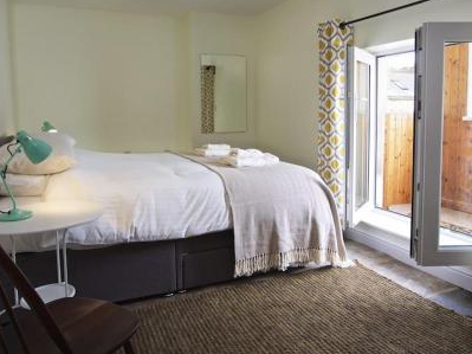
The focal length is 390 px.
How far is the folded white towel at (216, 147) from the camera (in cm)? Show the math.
Edge pixels: (202, 146), (230, 147)
True size ≈ 27.3 cm
Apparent size = √((230 − 202)² + (147 − 146)²) = 28 px
Depth = focal length × true size ÷ apparent size = 390 × 27.3 ÷ 28 = 380.2 cm
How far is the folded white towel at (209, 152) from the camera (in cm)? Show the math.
Edge pixels: (193, 151), (228, 154)
True size ≈ 32.7 cm
Apparent size = √((228 − 193)² + (154 − 151)²) = 35 px
Depth = focal length × true size ÷ apparent size = 390 × 32.7 ÷ 35 = 364.4 cm
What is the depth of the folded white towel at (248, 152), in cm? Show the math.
Edge pixels: (230, 151), (263, 152)
True size ≈ 26.1 cm
Apparent size = √((263 − 230)² + (152 − 151)²) = 33 px
Depth = focal length × true size ÷ apparent size = 390 × 26.1 ÷ 33 = 308.5 cm
